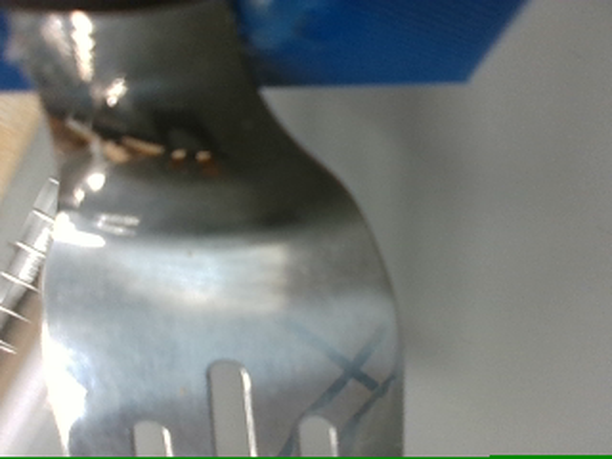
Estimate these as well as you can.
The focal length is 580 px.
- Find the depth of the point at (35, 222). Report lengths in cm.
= 40.3
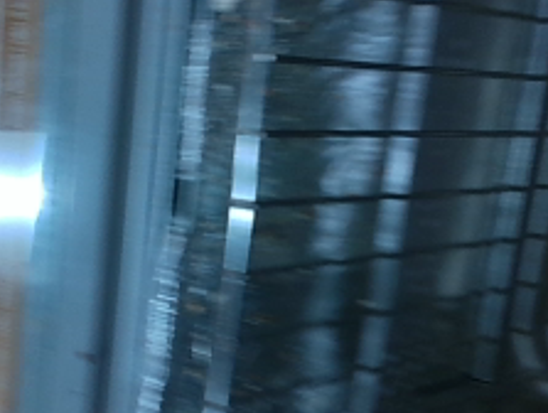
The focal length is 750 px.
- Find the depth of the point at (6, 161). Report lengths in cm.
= 28.1
